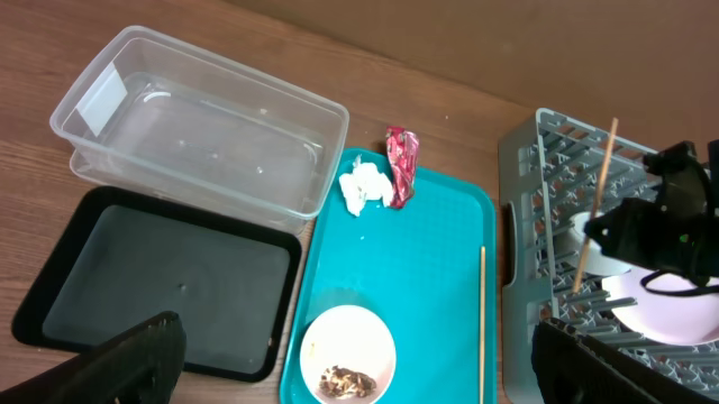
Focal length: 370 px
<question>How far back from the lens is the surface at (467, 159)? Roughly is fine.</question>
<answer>70 centimeters.</answer>
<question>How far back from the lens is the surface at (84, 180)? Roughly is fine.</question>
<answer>47 centimeters.</answer>
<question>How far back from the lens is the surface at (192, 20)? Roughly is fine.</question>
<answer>62 centimeters.</answer>
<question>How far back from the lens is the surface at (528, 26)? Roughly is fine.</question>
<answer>64 centimeters.</answer>
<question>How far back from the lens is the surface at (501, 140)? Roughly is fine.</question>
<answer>73 centimeters.</answer>
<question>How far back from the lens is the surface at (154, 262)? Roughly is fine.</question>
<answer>46 centimeters.</answer>
